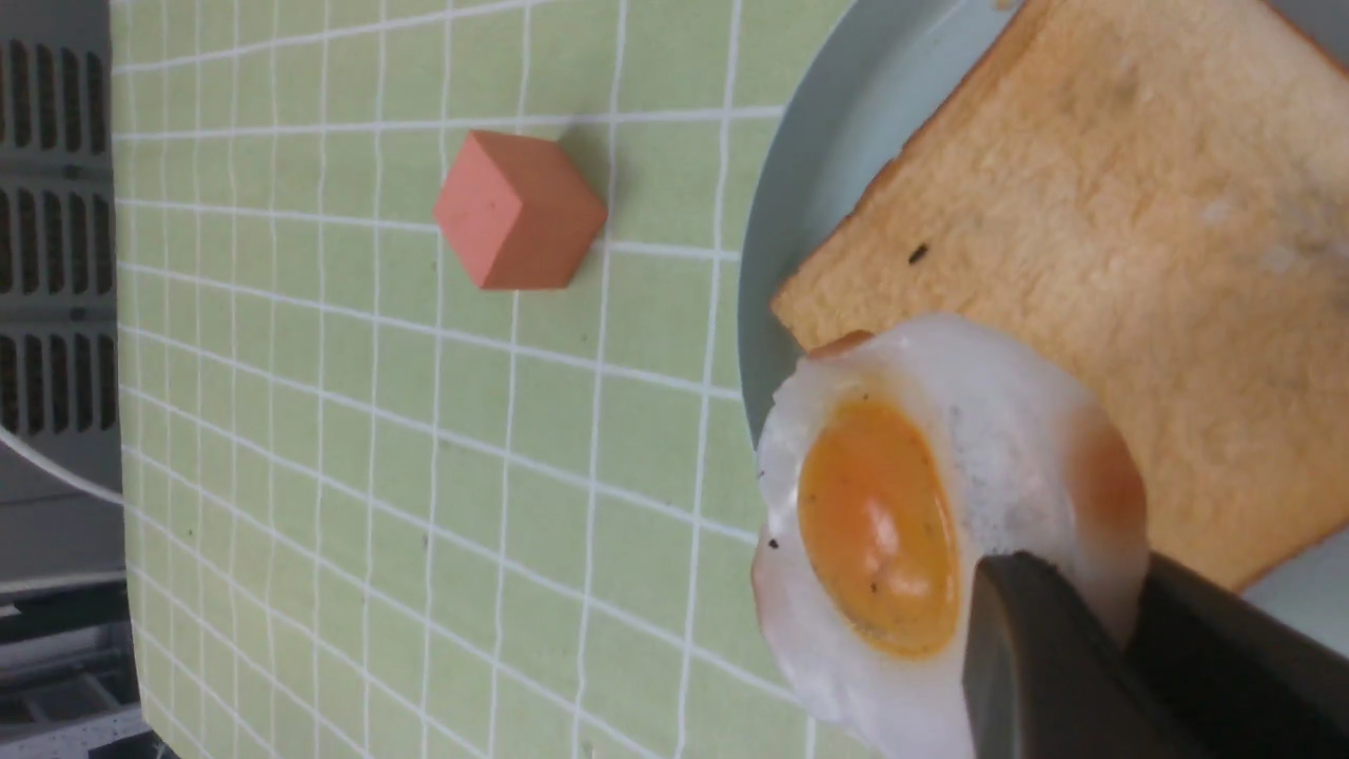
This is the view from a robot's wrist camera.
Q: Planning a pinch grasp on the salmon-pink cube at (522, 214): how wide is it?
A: roughly 5.0 centimeters
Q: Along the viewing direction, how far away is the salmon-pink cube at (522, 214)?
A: roughly 29.1 centimeters
